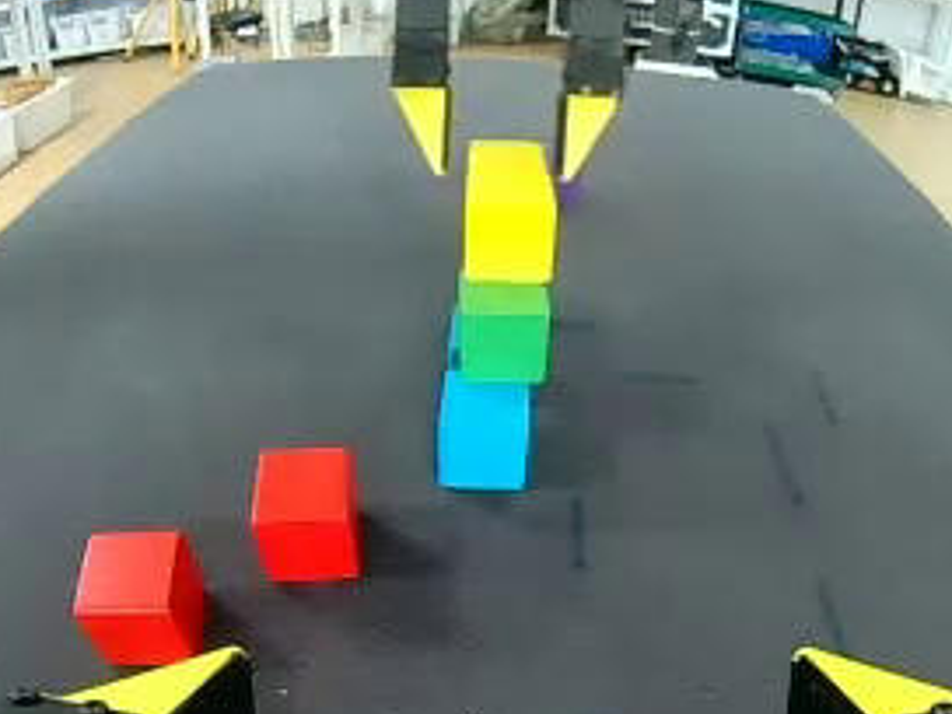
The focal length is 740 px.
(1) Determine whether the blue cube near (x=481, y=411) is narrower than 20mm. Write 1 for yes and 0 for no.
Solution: 0
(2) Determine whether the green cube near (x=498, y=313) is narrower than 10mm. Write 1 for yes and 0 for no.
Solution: 0
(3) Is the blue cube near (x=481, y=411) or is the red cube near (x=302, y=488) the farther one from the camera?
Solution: blue cube
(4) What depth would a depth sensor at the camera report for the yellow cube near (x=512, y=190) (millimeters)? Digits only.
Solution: 244
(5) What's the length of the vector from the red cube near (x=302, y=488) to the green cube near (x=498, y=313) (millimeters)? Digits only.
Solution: 84
